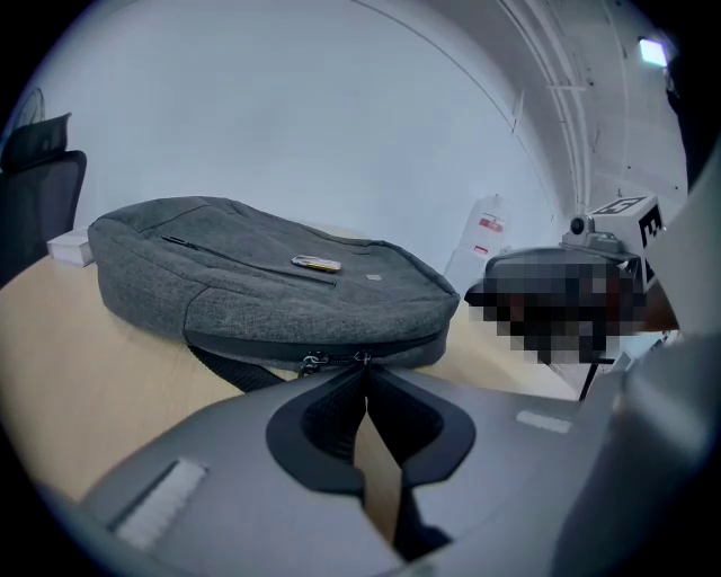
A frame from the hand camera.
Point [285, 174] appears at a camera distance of 630 millimetres.
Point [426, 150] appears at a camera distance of 794 millimetres.
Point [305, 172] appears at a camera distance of 660 millimetres.
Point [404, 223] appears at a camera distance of 997 millimetres.
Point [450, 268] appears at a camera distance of 1365 millimetres.
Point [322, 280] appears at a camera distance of 195 millimetres.
